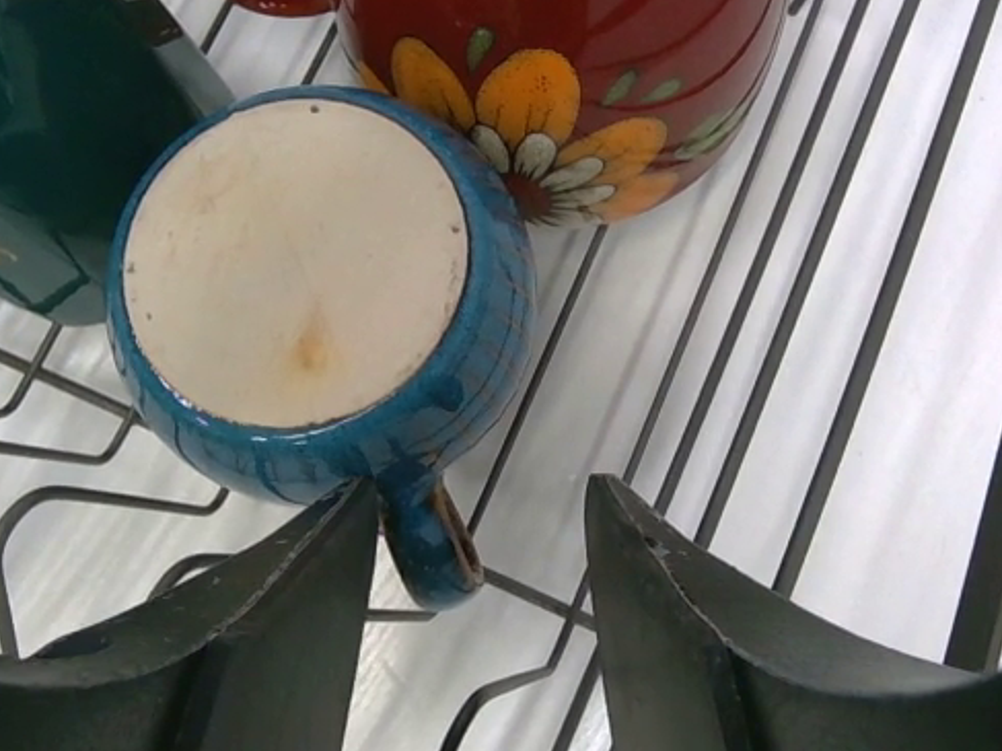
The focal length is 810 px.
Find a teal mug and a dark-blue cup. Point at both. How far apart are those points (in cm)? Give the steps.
Teal mug: at (13, 73), depth ~ 13.6 cm
Dark-blue cup: at (319, 274), depth ~ 13.9 cm
Difference across the image ~ 6.2 cm
Depth difference = 13.9 - 13.6 = 0.3 cm
Straight-line distance = sqrt(difference across the image**2 + depth difference**2) = sqrt(6.2**2 + 0.3**2) = 6.2 cm
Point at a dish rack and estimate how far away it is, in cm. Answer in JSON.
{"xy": [813, 340], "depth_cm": 22.4}
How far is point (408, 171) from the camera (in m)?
0.140
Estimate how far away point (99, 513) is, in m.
0.220
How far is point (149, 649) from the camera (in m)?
0.073
